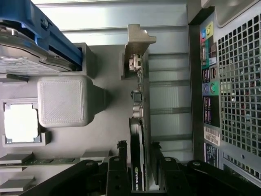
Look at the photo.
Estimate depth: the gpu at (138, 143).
About 15.2 cm.

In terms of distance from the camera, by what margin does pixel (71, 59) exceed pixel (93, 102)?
About 4.9 cm.

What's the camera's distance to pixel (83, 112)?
About 8.7 cm.

